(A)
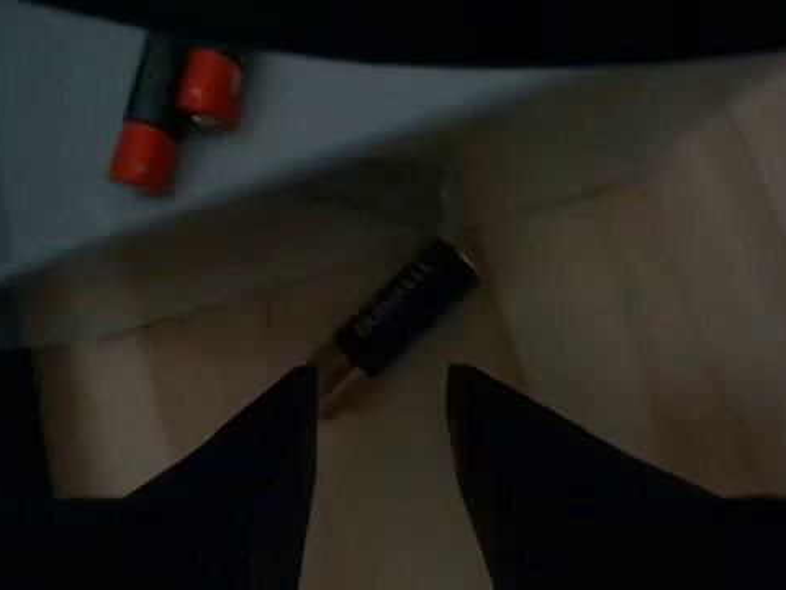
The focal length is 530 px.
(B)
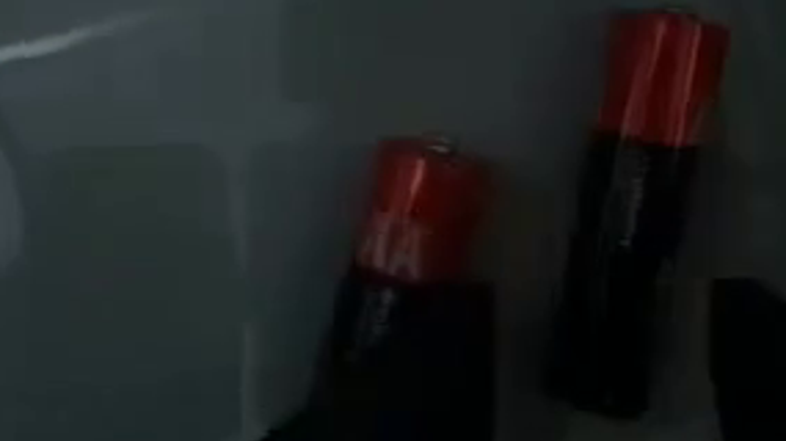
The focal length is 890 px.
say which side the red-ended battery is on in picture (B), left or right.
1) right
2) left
1

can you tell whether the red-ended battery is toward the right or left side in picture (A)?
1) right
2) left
2

